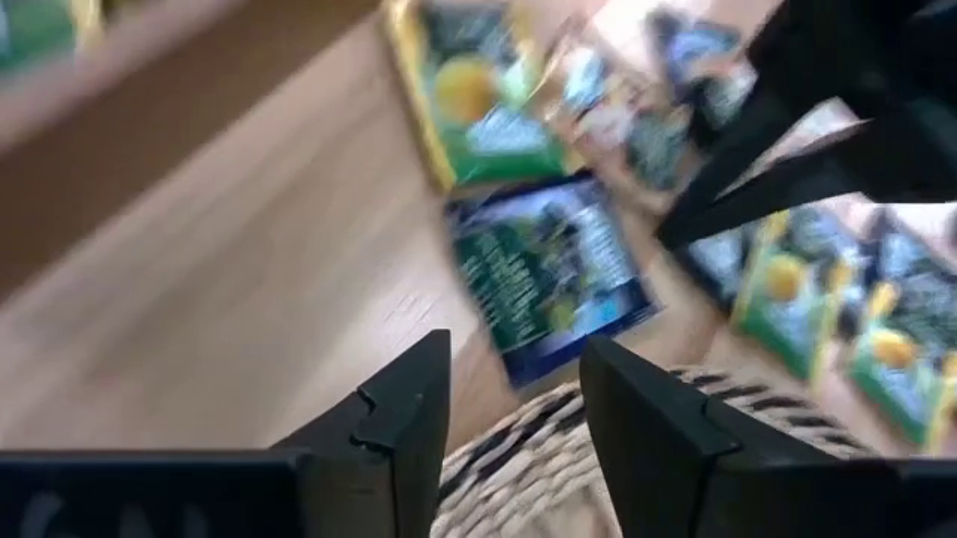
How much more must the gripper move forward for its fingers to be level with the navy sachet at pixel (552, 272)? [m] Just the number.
0.064
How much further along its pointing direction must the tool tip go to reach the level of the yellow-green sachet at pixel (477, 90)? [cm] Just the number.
9.3
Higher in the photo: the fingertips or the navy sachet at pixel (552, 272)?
the navy sachet at pixel (552, 272)
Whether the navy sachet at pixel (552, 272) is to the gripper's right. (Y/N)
Y
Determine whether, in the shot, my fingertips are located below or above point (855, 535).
above
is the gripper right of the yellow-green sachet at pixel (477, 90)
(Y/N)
Y
